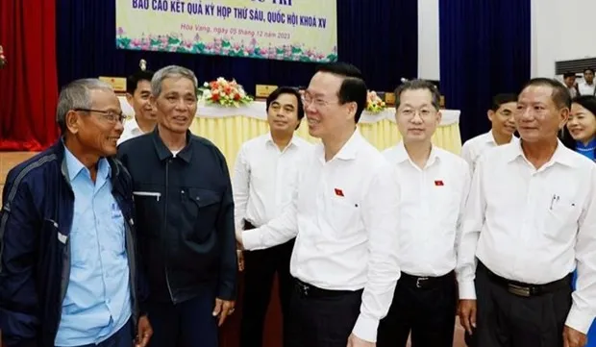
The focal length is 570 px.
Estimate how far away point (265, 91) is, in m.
6.68
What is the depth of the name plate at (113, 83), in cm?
575.6
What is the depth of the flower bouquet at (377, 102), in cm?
611.3
